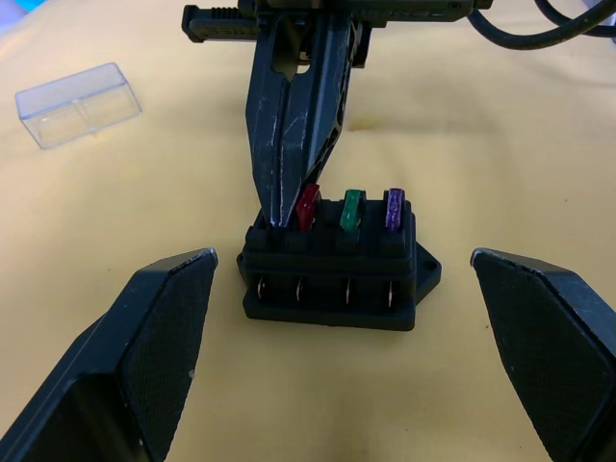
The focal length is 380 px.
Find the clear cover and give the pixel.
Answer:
[78,101]

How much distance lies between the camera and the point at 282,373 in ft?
0.433

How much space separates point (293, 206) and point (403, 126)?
0.114 metres

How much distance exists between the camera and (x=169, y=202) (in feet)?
0.622

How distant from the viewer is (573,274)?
75 millimetres

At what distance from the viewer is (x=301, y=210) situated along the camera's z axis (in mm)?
129

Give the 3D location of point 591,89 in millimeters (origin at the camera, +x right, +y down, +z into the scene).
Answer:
(168, -84, 221)

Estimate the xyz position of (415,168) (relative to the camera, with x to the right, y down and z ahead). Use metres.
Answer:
(0.054, -0.031, 0.191)

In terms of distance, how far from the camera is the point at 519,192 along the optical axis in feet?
0.576

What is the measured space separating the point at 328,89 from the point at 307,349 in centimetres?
9.0

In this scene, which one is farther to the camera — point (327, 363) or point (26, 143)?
point (26, 143)

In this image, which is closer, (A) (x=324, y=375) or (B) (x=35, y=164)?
(A) (x=324, y=375)

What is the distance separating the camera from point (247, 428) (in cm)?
11.8

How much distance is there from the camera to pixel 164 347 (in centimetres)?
7.0

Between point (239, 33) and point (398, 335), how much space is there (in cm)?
13.2

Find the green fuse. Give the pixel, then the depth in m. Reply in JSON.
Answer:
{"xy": [352, 208], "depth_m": 0.129}

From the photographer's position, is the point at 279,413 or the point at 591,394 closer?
the point at 591,394

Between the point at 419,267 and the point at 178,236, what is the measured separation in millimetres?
107

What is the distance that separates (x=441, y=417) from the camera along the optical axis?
11.6cm

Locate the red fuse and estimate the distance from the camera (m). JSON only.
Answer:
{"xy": [308, 204], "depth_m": 0.129}
